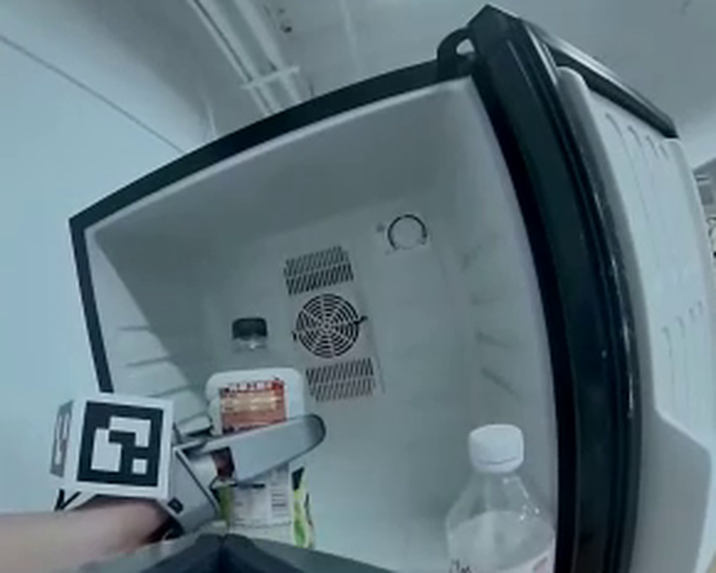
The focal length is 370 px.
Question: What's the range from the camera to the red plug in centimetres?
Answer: Not in frame.

Question: Where in the image do you see the held bottle, and how far from the camera (in centimetres)?
Answer: (260, 421), 27.0 centimeters

